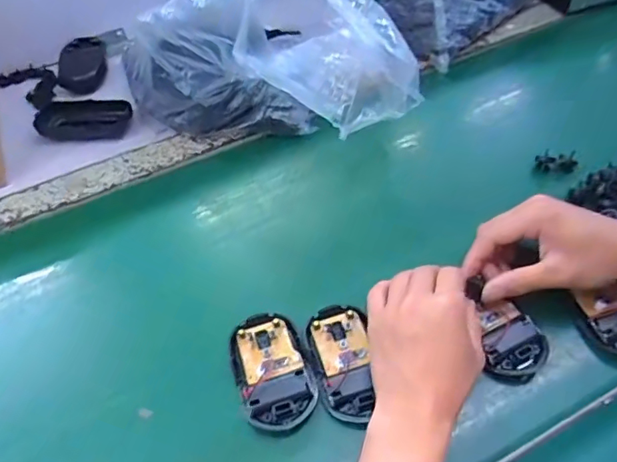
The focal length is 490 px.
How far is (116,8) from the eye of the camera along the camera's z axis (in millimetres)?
773

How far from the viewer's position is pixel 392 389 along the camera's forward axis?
326mm

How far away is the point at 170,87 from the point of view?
1.678 feet

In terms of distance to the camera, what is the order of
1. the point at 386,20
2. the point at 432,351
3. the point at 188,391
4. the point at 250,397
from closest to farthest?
1. the point at 432,351
2. the point at 250,397
3. the point at 386,20
4. the point at 188,391

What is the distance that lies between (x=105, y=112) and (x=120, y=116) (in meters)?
0.020

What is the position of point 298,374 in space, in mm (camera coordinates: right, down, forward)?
(-8, 112, 384)

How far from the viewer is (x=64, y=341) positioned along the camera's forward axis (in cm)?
50.4

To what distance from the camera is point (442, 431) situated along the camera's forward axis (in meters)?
0.314

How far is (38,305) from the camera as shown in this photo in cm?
49.1

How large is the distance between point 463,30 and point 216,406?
0.552m

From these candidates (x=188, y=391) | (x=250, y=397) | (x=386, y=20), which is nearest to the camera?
(x=250, y=397)

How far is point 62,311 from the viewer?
500mm

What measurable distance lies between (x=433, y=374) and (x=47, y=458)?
405mm

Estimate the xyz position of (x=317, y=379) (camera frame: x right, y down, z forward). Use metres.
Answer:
(0.007, 0.115, 0.383)

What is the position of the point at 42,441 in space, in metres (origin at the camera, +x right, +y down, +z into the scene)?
(-0.267, 0.212, 0.494)

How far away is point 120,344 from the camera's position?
0.523 metres

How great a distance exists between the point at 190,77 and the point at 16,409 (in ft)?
1.241

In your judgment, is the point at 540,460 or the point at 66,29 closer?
the point at 540,460

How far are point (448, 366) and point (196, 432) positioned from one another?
327 mm

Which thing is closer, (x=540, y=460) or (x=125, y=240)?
(x=540, y=460)

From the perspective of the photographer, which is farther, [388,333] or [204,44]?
[204,44]

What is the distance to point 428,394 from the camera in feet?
1.062

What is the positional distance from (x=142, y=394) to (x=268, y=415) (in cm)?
22.3
